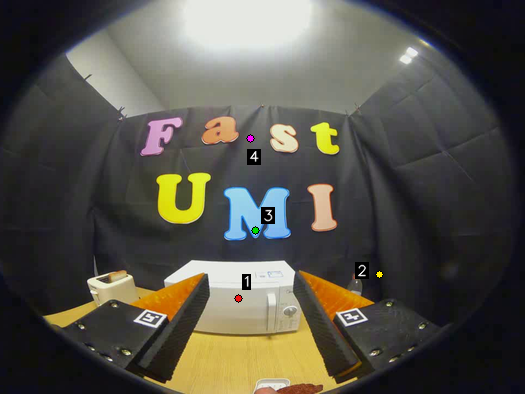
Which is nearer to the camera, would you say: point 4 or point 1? Looks like point 1.
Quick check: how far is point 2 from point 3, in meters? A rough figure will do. Around 0.77 meters.
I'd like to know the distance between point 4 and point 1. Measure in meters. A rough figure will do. It comes to 0.93 meters.
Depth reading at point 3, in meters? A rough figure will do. Roughly 0.87 meters.
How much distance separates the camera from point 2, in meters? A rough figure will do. 0.75 meters.
